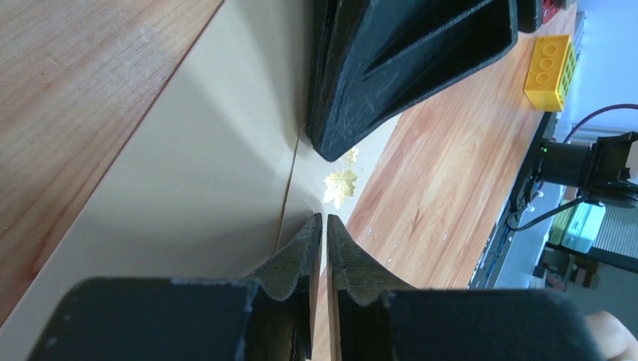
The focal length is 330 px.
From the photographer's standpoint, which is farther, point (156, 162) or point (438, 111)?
point (438, 111)

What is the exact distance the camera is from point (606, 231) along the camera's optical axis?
142.18 inches

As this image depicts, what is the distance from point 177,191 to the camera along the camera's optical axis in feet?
0.336

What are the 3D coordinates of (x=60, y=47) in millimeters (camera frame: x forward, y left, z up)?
(75, 61, 32)

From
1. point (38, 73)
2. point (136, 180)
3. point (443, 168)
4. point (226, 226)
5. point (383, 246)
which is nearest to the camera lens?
point (38, 73)

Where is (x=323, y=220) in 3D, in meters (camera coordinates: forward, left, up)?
(0.158, 0.001, -0.018)

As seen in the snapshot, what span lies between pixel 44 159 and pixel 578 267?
693.8cm

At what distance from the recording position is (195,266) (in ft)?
0.372

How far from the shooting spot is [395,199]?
0.688ft

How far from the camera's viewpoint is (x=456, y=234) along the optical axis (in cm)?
31.5

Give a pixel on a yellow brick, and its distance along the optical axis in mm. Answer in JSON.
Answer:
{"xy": [553, 67], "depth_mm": 363}

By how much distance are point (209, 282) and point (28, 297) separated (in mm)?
80

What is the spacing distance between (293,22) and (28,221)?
101mm

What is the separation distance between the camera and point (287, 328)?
48 mm

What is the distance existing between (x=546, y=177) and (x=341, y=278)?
1.710ft

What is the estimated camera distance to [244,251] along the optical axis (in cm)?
12.7

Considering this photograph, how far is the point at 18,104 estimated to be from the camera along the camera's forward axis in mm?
72

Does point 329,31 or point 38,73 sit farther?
point 329,31
